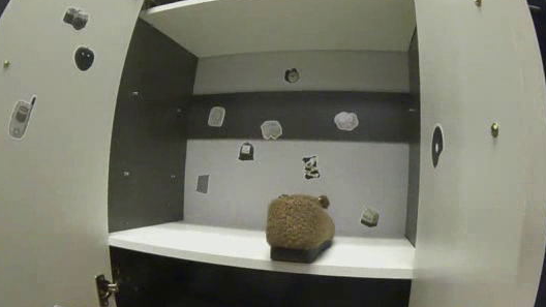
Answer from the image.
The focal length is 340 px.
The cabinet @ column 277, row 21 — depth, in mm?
537 mm.
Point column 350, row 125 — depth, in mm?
633 mm.
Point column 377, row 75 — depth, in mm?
628 mm.
